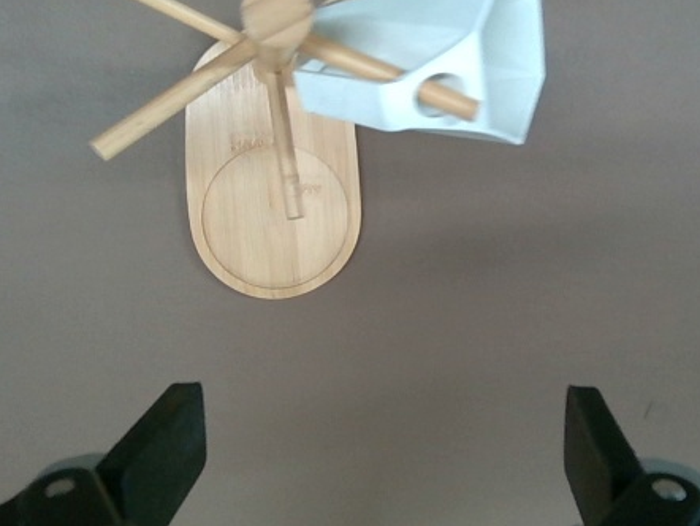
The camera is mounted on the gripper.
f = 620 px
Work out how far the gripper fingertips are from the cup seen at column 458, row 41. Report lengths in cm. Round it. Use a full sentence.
From the end effector fingertips to the cup seen at column 458, row 41 it is 15 centimeters.
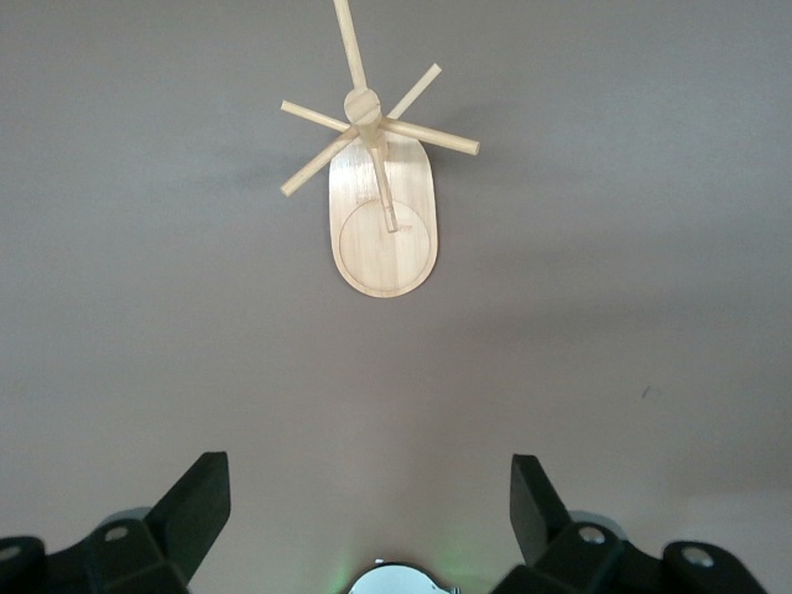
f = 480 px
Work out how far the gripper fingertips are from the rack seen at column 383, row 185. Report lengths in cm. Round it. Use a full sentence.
From the end effector fingertips to the rack seen at column 383, row 185 it is 37 centimeters.
